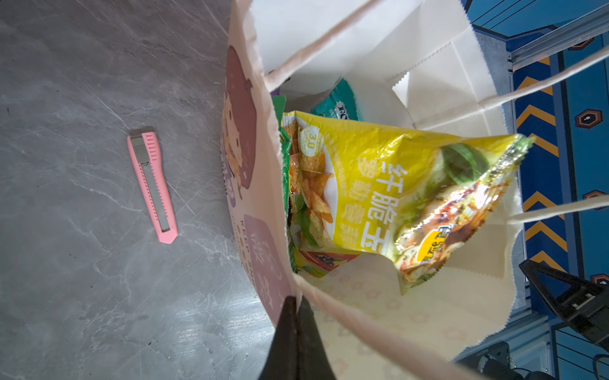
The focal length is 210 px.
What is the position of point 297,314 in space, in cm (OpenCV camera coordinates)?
(0.0, 4.5, 8.0)

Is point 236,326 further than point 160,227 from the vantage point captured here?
Yes

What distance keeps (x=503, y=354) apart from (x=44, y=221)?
0.940 metres

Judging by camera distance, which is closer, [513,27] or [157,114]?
[157,114]

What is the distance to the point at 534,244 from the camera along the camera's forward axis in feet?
2.172

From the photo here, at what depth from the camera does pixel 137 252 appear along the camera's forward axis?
0.287 metres

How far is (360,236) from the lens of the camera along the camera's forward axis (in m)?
0.138

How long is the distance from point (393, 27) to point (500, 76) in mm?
723

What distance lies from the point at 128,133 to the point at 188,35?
162 mm

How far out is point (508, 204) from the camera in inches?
5.31

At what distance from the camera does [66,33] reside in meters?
0.271

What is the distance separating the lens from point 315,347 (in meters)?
0.066

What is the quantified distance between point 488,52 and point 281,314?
2.741 feet

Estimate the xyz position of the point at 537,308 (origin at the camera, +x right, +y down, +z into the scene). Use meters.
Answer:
(0.724, 0.344, 0.642)

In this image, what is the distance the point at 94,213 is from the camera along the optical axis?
27.2 centimetres

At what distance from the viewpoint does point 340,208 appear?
5.56 inches

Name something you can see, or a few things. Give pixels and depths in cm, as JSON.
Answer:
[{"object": "yellow packet", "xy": [395, 197], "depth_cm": 13.0}, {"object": "pink cutter", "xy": [153, 187], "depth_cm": 28.9}]

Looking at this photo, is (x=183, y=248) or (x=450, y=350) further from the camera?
(x=183, y=248)
